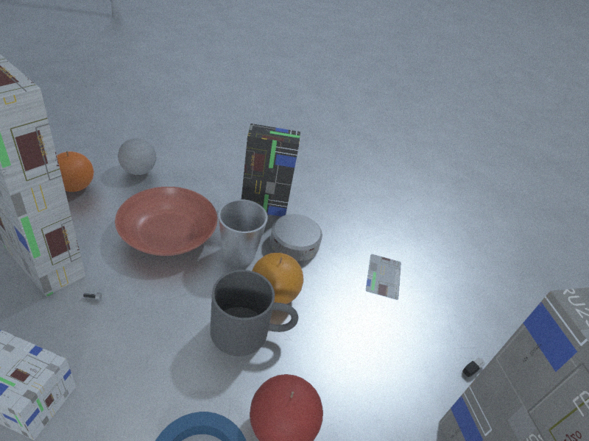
Relative to the camera, the ball at pixel 137,156 sits at a depth of 80.4 cm.
Of the spot at 39,140 and the card at pixel 383,276, the more remote from the camera is the card at pixel 383,276.
From where the picture was taken, the can at pixel 296,237 is about 74.4 cm away.
